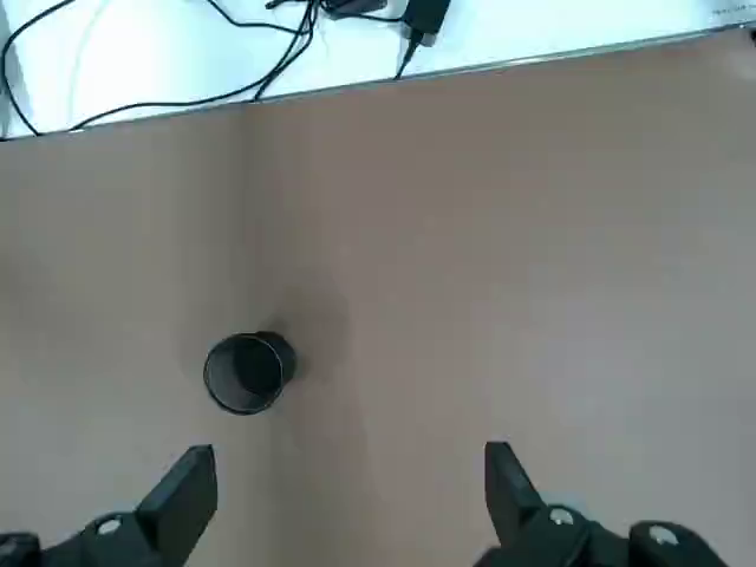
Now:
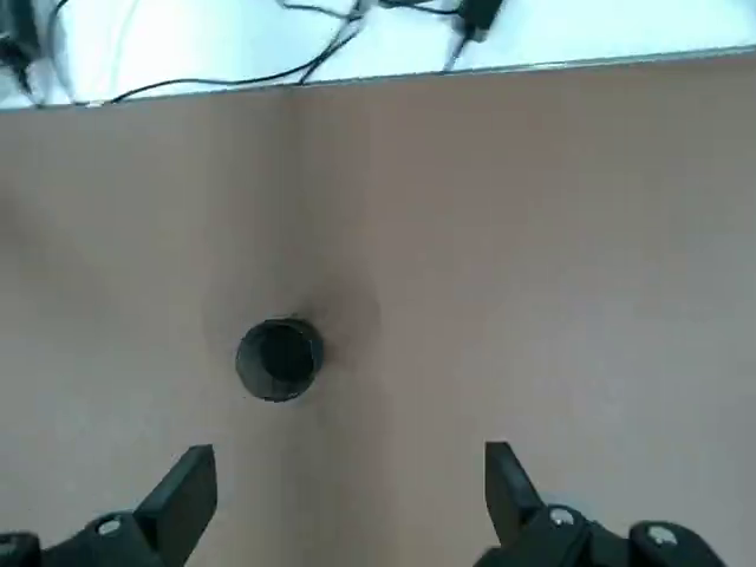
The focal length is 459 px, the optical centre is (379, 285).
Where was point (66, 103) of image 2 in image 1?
[28, 134]
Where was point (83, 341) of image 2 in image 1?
[57, 368]
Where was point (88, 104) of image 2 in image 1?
[50, 134]
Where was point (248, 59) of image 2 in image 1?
[203, 79]
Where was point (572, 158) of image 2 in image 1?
[528, 154]
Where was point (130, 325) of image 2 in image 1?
[103, 348]
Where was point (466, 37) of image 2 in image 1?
[414, 42]
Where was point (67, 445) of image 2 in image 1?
[48, 472]
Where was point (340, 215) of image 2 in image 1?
[303, 226]
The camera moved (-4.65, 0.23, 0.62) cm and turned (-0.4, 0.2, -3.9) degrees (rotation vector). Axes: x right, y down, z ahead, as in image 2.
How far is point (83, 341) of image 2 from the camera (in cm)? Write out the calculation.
Match in image 1: (57, 368)
Lens distortion: small
Corrected for the turn = (57, 368) rotated by (0.4, -0.2, 3.9) degrees = (50, 343)
Parallax in x = 50 - 83 = -33 px
Pixels from centre = 50 - 379 = -329 px
Depth = (focal length * move right - pixels from centre * move ahead) / parallax = (459 * (-4.65) - (-329) * 0.62) / (-33) = (-2134.35 - (-203.98)) / (-33) = -1930.37 / (-33) = 58.5 cm
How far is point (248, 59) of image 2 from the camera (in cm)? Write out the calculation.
Match in image 1: (203, 79)
Lens distortion: small
Corrected for the turn = (203, 79) rotated by (0.4, -0.2, 3.9) degrees = (215, 63)
Parallax in x = 215 - 248 = -33 px
Pixels from centre = 215 - 379 = -164 px
Depth = (focal length * move right - pixels from centre * move ahead) / parallax = (459 * (-4.65) - (-164) * 0.62) / (-33) = (-2134.35 - (-101.68)) / (-33) = -2032.67 / (-33) = 61.6 cm
